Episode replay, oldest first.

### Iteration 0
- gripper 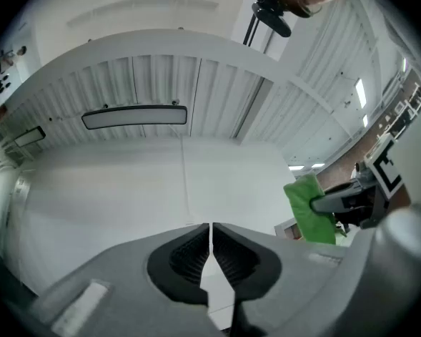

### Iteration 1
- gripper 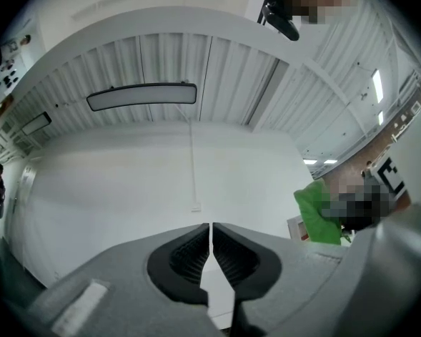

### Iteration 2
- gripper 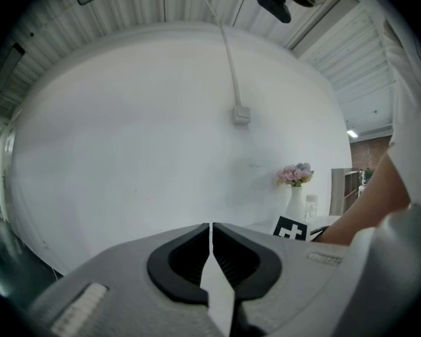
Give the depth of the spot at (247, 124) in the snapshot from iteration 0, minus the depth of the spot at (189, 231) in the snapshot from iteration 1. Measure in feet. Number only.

5.1

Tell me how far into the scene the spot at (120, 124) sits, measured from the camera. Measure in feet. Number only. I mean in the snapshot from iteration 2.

1.4

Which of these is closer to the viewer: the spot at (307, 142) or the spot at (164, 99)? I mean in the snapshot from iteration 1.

spot at (164, 99)

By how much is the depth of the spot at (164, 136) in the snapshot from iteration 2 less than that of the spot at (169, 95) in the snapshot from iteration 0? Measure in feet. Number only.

2.2

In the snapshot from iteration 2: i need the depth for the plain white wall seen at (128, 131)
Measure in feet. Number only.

1.5

